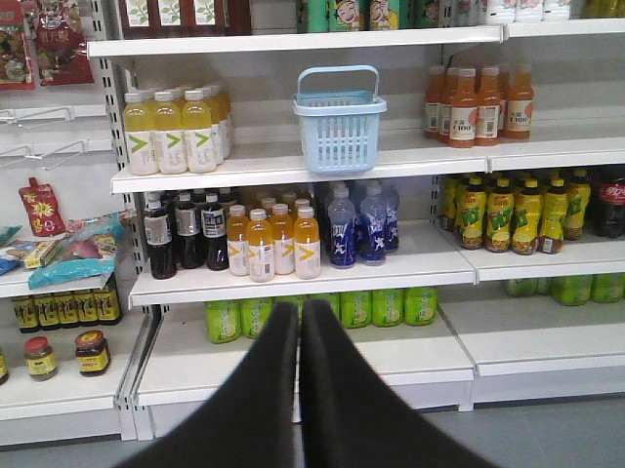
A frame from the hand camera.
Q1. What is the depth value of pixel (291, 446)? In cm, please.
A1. About 6.7 centimeters.

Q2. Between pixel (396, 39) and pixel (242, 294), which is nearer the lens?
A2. Pixel (396, 39).

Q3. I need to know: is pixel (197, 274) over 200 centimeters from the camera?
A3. No.

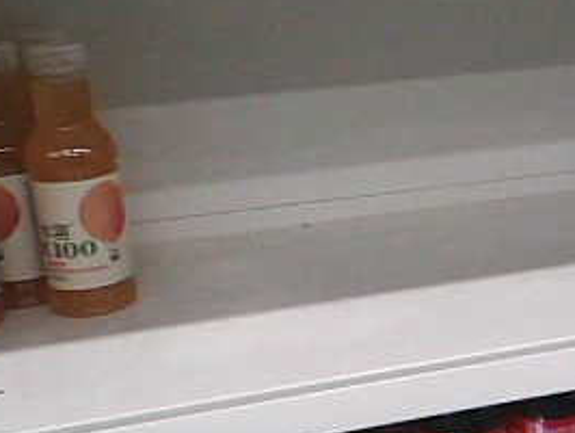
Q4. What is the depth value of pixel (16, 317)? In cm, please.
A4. About 82.3 centimeters.

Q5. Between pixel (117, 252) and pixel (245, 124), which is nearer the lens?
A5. Pixel (117, 252).

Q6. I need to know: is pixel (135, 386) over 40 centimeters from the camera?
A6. Yes.

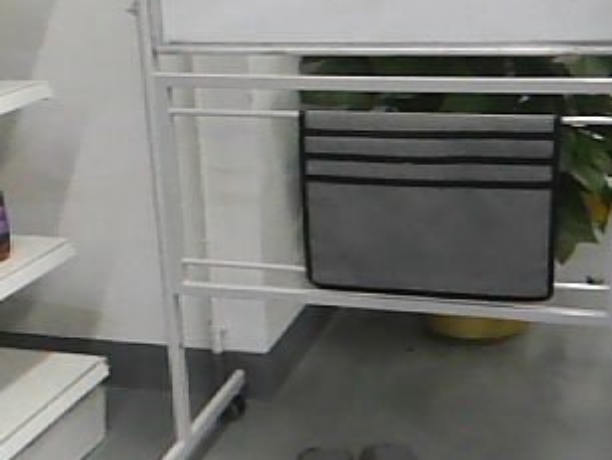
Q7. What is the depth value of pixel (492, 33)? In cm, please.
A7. About 141.3 centimeters.

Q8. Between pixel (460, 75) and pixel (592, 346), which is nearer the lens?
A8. Pixel (460, 75).

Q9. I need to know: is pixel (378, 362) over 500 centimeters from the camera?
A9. No.

